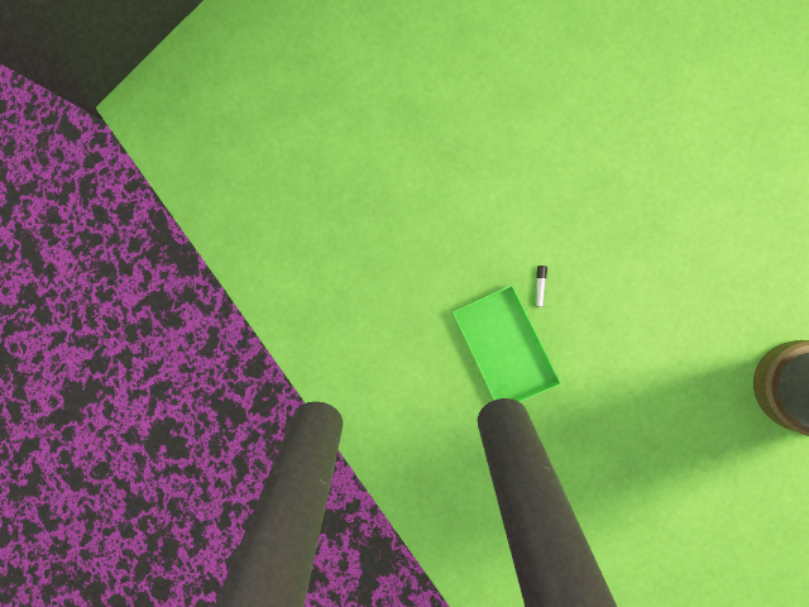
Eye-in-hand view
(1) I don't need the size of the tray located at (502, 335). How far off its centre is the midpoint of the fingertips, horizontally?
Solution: About 0.05 metres
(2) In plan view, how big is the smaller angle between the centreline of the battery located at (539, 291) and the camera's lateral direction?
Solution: About 84°
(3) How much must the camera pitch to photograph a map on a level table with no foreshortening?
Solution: About 11°
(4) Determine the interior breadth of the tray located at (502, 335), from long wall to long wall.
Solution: About 0.07 metres
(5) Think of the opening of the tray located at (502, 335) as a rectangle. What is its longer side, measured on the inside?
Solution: About 0.11 metres
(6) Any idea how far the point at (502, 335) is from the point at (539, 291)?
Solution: About 0.06 metres
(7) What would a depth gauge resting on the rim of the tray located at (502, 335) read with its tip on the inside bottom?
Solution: About 0.02 metres
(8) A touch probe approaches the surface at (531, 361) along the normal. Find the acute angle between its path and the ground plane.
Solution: About 90°
